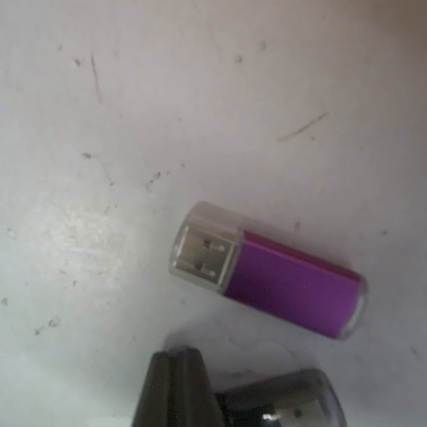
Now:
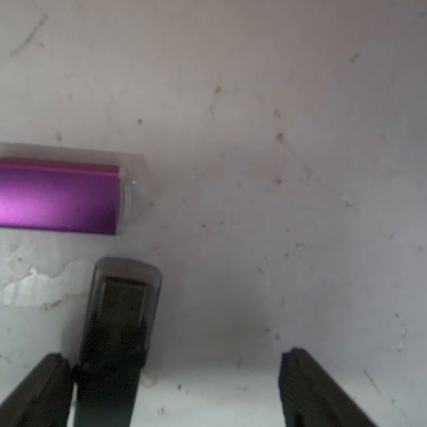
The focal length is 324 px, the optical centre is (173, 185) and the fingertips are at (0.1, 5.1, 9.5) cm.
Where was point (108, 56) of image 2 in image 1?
[374, 163]
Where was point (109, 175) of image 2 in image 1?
[349, 282]
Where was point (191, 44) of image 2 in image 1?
out of view
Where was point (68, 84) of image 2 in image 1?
[324, 179]
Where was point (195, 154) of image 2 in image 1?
out of view
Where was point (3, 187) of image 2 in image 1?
[246, 265]
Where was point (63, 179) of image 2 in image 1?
[304, 274]
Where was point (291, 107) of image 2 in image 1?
out of view
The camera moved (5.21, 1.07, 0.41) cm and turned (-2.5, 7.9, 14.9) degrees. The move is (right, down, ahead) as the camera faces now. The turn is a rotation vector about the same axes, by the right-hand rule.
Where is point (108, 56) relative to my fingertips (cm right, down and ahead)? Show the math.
Same point in image 1: (374, 163)
Lens distortion: small
Corrected for the turn = (374, 163) rotated by (2.5, -7.9, -14.9) degrees = (305, 109)
Shift in x = 305 - 108 = 197 px
Pixels from centre = 305 - 173 = 132 px
Depth = (focal length * move right - pixels from centre * move ahead) / shift = (324 * 5.21 - 132 * 0.41) / 197 = (1688.04 - 54.12) / 197 = 1633.92 / 197 = 8.3 cm
Right of the camera ~ -1.7 cm
Down from the camera ~ -3.1 cm
From the fingertips = (right, down, depth) - fingertips = (-1.7, -3.1, 8.3) - (0.1, 5.1, 9.5) = (-1.8, -8.2, -1.2) cm
Would the fingertips close on that exact spot? no
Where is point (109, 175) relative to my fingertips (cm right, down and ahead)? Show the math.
Same point in image 1: (349, 282)
Lens distortion: small
Corrected for the turn = (349, 282) rotated by (2.5, -7.9, -14.9) degrees = (309, 222)
Shift in x = 309 - 109 = 200 px
Pixels from centre = 309 - 173 = 136 px
Depth = (focal length * move right - pixels from centre * move ahead) / shift = (324 * 5.21 - 136 * 0.41) / 200 = (1688.04 - 55.76) / 200 = 1632.28 / 200 = 8.2 cm
Right of the camera = (x - centre x) * depth / focal length = (109 - 173) * 8.2 / 324 = -1.6 cm
Down from the camera = (y - centre y) * depth / focal length = (175 - 185) * 8.2 / 324 = -0.3 cm
From the fingertips = (right, down, depth) - fingertips = (-1.6, -0.3, 8.2) - (0.1, 5.1, 9.5) = (-1.7, -5.4, -1.3) cm
Would the fingertips close on that exact spot? no
